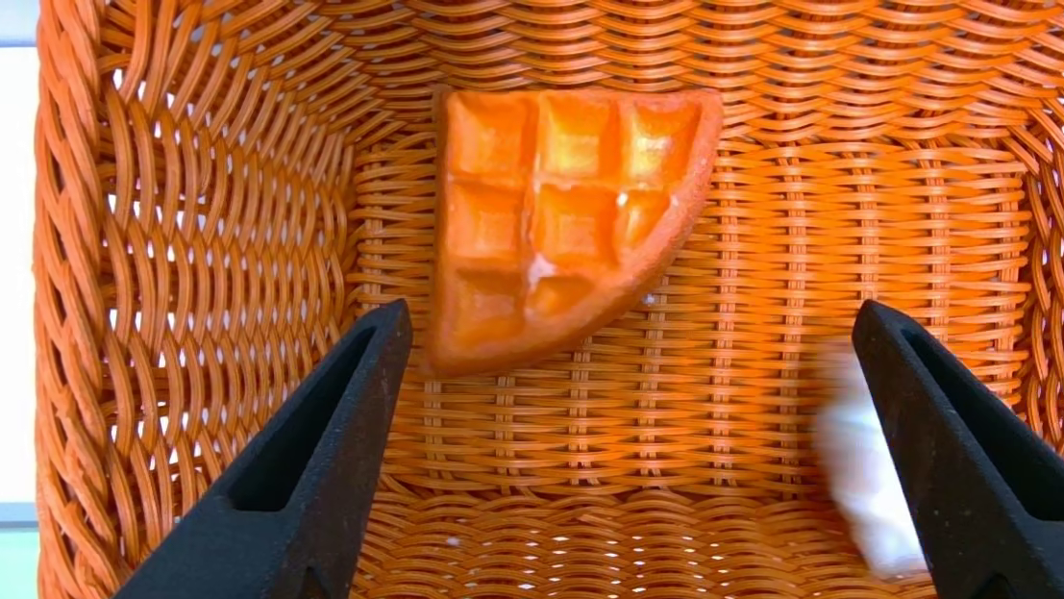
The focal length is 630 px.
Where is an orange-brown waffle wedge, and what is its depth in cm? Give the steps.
Pixel: (556, 220)
Edges: (567, 345), (582, 90)
Size in pixels = √((582 - 567)² + (345 - 90)²) = 255 px
Physical size ≈ 7.2 cm
Depth = focal length · physical size / size in pixels = 630 · 7.2 / 255 = 17.8 cm
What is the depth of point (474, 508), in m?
0.200
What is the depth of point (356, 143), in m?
0.203
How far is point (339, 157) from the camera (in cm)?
19.8
